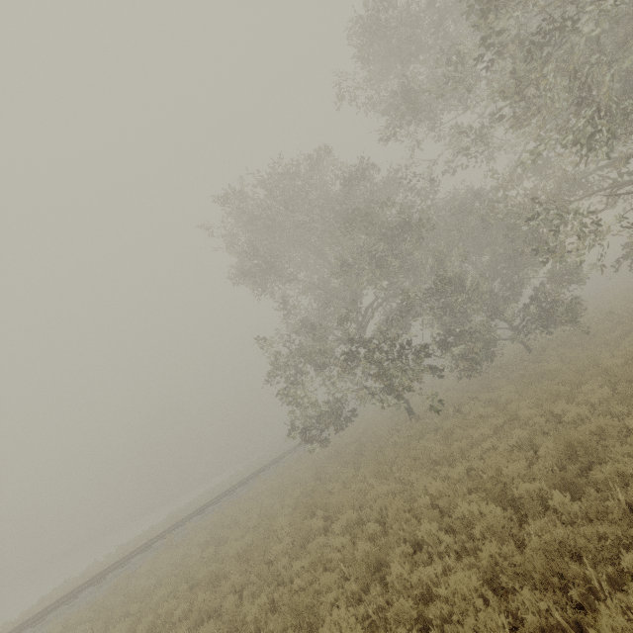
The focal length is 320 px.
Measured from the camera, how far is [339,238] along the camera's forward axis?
16.8 metres

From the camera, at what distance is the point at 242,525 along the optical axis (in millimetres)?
14195

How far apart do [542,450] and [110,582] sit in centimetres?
2074

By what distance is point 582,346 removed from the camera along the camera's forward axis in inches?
593

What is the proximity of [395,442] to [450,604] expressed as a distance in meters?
11.0

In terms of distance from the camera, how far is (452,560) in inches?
222

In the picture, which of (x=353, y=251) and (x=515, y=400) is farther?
(x=353, y=251)

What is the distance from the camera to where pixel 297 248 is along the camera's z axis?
2016 cm

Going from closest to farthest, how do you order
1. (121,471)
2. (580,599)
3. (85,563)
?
(580,599) → (85,563) → (121,471)

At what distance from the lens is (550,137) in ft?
27.5

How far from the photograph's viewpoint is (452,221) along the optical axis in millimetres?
17250

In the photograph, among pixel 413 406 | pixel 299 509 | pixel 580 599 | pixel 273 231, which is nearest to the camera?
pixel 580 599

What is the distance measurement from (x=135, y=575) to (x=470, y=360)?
778 inches

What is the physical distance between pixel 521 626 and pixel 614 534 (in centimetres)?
187

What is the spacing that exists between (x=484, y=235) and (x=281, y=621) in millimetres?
18888

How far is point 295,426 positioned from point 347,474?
552cm

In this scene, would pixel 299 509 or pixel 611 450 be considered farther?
pixel 299 509

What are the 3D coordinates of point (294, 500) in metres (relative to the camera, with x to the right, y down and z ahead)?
(-1.01, 8.39, 14.40)

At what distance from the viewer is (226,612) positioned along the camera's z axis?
24.9 feet

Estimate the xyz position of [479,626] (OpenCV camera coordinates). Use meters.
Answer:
(2.03, 3.86, 3.94)

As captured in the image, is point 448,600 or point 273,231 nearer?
point 448,600
